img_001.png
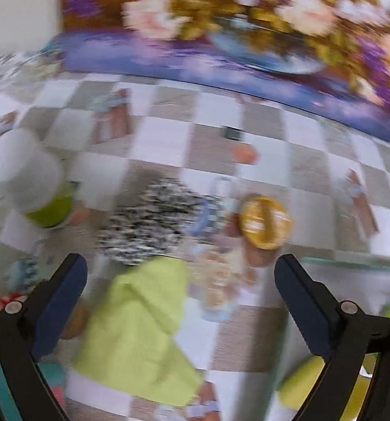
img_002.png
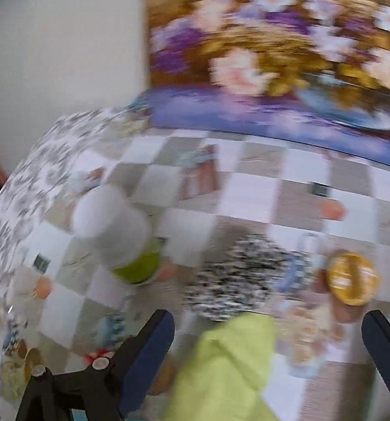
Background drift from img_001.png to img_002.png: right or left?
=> Right
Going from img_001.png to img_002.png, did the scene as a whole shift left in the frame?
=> No
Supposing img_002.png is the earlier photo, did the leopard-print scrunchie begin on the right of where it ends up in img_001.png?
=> Yes
